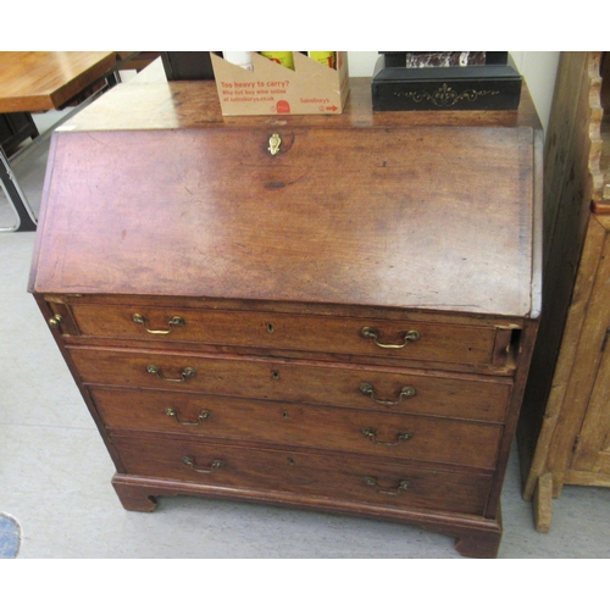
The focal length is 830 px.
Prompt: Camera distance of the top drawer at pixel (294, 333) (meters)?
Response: Approximately 1.639 m.

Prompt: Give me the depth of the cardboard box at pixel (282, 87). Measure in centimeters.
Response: Approximately 167.2 cm.

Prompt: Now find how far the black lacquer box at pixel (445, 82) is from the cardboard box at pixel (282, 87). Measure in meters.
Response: Approximately 0.325 m.

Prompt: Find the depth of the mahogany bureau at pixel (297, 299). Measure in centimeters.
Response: Approximately 156.1 cm.

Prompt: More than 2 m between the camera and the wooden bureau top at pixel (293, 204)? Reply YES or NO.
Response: NO.

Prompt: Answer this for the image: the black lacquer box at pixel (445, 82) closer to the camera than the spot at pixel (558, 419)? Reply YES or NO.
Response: YES.

